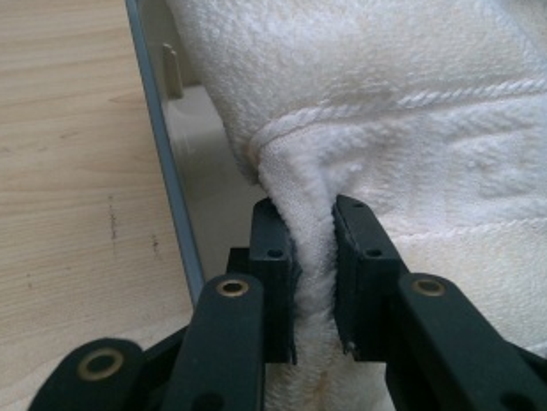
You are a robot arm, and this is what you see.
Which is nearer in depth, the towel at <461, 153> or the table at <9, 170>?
It's the towel.

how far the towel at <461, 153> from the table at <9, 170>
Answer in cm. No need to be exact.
Approximately 24 cm.

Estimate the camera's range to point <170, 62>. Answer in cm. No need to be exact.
About 24 cm.

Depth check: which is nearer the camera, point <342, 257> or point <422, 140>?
Closer: point <342, 257>

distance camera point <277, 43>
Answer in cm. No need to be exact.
I'd estimate 9 cm.

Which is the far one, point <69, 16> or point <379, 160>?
Point <69, 16>, by depth.

